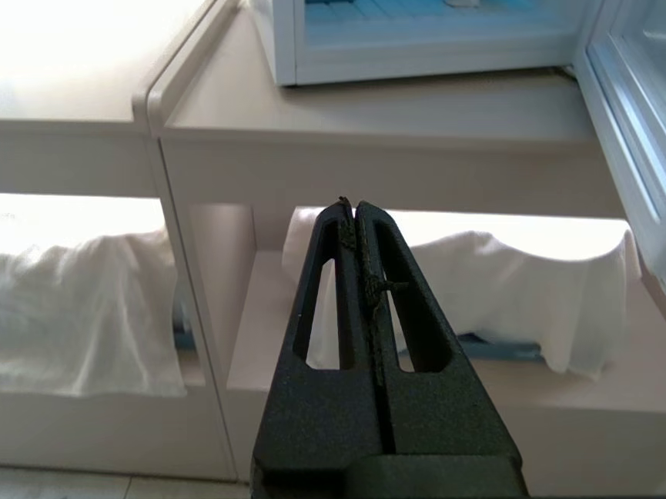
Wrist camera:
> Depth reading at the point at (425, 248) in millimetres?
~765 millimetres
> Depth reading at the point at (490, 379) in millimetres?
~869 millimetres
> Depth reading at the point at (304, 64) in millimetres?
~530 millimetres
